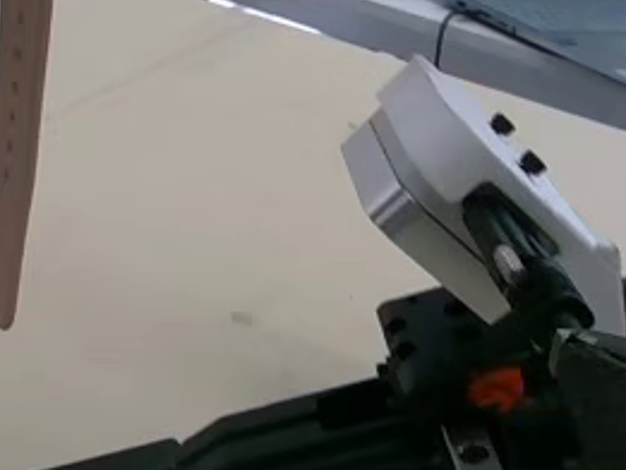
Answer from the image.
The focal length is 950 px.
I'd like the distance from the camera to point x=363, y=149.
Around 19.5 cm.
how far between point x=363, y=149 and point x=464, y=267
Around 3.1 cm, point to point.
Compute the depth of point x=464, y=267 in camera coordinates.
19.1 cm, roughly.
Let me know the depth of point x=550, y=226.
It's about 18.1 cm away.
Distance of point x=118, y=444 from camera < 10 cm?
no
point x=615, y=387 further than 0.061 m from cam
yes
